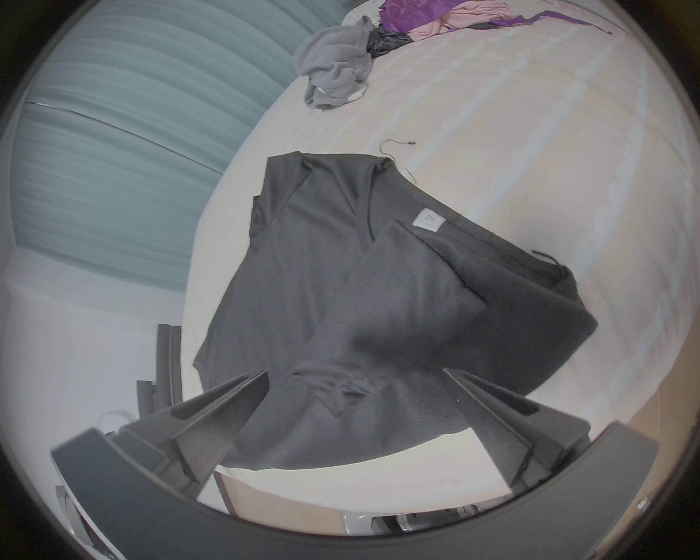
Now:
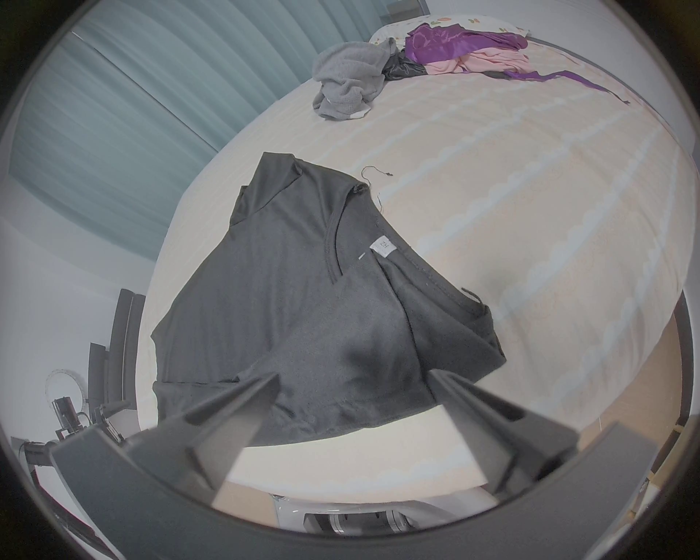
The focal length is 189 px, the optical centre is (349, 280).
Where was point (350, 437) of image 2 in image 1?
[429, 447]
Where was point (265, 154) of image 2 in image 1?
[270, 160]
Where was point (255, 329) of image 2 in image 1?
[298, 342]
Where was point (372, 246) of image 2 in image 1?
[415, 223]
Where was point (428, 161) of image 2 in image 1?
[450, 121]
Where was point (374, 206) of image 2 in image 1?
[406, 179]
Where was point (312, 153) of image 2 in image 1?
[318, 145]
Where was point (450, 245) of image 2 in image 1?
[505, 205]
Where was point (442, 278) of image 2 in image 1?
[508, 243]
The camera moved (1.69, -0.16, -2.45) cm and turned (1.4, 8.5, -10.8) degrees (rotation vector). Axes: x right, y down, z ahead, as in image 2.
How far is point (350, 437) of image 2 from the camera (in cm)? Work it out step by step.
In image 1: (429, 447)
Lens distortion: too large to triangulate
Depth by eye ≈ 12.3 cm
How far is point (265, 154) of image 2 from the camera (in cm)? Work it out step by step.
In image 1: (270, 160)
Lens distortion: too large to triangulate
Depth by eye ≈ 30.0 cm
